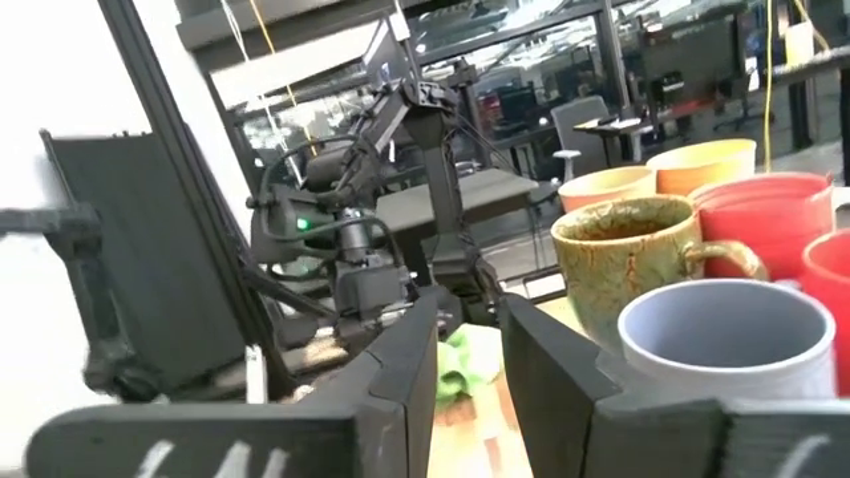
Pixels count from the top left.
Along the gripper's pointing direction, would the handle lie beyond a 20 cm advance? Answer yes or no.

no

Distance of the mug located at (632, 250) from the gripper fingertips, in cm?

20.8

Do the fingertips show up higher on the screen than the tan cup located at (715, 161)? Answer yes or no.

no

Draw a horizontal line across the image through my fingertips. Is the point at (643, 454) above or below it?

below

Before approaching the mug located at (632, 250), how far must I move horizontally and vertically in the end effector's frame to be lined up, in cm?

11.9 to the right, then 5.0 down

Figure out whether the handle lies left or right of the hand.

right

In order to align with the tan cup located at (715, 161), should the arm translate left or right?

right

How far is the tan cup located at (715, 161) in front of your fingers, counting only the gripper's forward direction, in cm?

27.8

